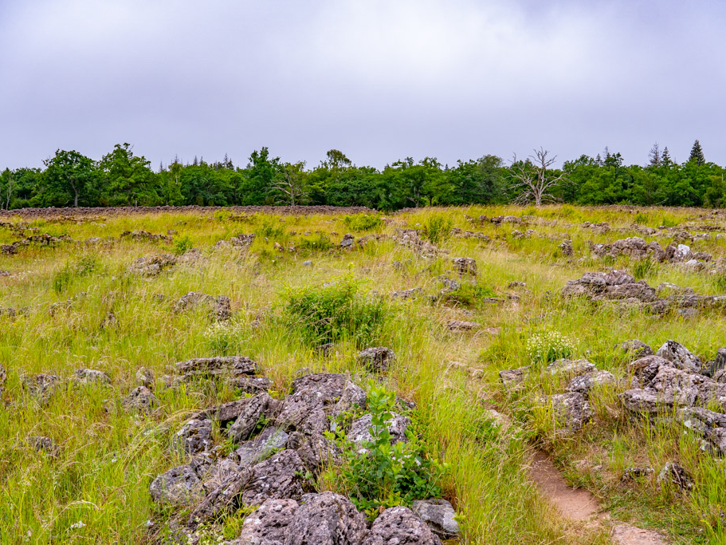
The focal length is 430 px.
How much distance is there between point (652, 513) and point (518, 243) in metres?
12.2

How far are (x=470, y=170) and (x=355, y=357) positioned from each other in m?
54.2

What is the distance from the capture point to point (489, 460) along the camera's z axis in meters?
3.01

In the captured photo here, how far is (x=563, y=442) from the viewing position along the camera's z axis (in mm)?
3494

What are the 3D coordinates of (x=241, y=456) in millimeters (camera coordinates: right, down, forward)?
(-812, 1230, 2907)

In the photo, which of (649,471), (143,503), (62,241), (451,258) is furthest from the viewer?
(62,241)

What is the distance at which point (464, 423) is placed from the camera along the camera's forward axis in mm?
3165

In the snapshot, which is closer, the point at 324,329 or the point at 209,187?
the point at 324,329

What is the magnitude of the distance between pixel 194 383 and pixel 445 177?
49296 mm

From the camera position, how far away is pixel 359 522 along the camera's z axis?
2136 mm

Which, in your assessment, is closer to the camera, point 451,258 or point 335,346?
point 335,346

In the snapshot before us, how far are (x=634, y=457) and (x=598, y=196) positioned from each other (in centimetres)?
5941

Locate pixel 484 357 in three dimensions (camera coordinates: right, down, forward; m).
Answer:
(1.48, 1.03, 5.22)

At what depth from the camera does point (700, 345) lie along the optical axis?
4.92 meters

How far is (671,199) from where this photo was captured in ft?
174

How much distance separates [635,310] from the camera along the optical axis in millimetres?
6508

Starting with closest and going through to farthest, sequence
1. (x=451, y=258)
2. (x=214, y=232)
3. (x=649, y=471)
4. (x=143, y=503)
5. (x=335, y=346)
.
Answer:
(x=143, y=503) < (x=649, y=471) < (x=335, y=346) < (x=451, y=258) < (x=214, y=232)

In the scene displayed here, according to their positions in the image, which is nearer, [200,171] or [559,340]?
[559,340]

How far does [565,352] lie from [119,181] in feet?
164

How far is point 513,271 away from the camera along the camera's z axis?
32.6 feet

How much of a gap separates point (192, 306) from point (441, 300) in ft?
13.2

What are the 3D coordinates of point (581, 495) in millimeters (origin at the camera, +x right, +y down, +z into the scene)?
(1542, 1568, 3006)

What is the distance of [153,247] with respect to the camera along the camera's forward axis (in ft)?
40.7
